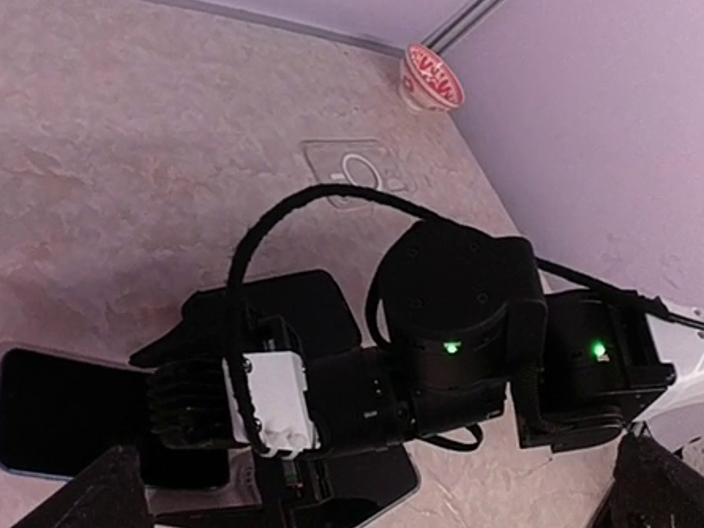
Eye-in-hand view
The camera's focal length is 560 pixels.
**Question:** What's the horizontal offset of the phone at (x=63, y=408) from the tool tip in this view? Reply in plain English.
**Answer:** To line the gripper up with the phone at (x=63, y=408), it needs to move 6.9 inches to the left.

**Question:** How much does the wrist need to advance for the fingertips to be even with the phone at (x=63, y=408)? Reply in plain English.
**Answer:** Looking down the gripper's axis, the fingertips are behind the phone at (x=63, y=408) by 5.0 inches.

